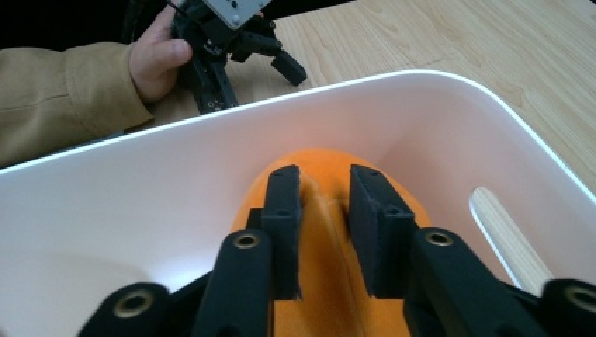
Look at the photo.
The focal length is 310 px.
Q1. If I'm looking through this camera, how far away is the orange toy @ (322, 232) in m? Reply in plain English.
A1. The distance from the camera to the orange toy @ (322, 232) is 0.095 m.

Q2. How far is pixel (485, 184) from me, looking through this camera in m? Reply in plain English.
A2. The distance between the lens and pixel (485, 184) is 0.142 m.

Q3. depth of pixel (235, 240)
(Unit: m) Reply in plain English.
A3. The depth at pixel (235, 240) is 0.068 m.

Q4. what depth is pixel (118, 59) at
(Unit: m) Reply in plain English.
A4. The photo places pixel (118, 59) at a depth of 0.285 m.

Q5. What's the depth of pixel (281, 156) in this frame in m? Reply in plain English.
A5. Looking through the camera, pixel (281, 156) is about 0.161 m away.

